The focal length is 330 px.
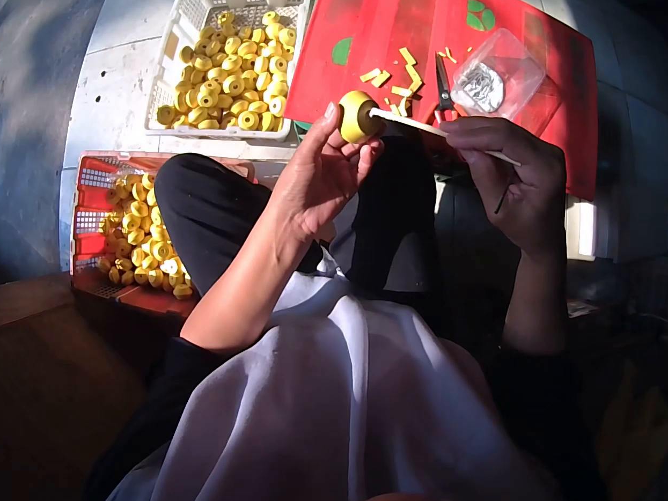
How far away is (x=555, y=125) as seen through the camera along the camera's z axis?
1.603ft

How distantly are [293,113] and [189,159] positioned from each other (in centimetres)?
19.1

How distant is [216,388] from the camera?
233 mm

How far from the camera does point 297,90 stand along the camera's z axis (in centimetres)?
46.9

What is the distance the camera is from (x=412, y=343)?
0.305 m

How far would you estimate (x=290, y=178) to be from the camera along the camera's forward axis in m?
0.288

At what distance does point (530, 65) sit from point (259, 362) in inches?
25.96

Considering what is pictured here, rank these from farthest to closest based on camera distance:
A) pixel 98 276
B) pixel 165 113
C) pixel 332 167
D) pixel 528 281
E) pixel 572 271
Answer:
pixel 572 271
pixel 98 276
pixel 165 113
pixel 332 167
pixel 528 281

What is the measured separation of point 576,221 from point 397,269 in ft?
2.620

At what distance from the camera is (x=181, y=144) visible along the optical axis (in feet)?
2.568

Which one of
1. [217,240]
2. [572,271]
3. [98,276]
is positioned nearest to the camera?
[217,240]

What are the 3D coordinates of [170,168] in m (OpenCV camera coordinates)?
(-0.273, -0.132, 0.489)

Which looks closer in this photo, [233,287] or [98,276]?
[233,287]

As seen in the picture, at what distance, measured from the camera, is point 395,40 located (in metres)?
0.468

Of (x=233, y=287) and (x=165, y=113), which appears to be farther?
(x=165, y=113)

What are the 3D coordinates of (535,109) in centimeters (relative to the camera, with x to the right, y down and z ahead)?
(37.3, -25.9, 48.8)

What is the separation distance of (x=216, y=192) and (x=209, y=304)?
0.710 ft

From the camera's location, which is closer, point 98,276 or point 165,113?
point 165,113

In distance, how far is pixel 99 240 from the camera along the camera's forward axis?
71.7 cm

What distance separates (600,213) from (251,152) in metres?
0.985

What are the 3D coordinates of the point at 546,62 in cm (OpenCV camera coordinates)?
(42.0, -36.8, 47.4)

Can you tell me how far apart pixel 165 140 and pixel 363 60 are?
593 mm

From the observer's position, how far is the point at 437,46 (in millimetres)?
467
